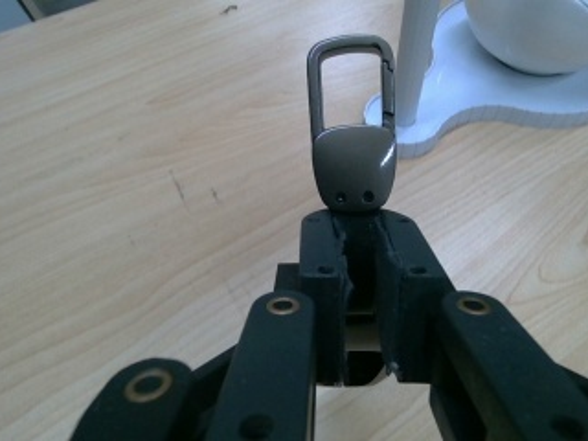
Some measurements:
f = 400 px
distance from camera to the dark metal carabiner clip near [351, 138]?

0.109 metres

Does the surface at [421, 190] lie farther from the camera than the surface at [72, 96]? Answer yes or no.

no

How far is the surface at [260, 252] from me, looking through this camera?

0.260 metres

Would you say the surface at [265, 90] is behind the surface at [465, 182], depth-wise, from the camera's view? Answer yes or no.

yes

how far apart the dark metal carabiner clip near [351, 138] and the surface at [260, 252]

0.161 metres

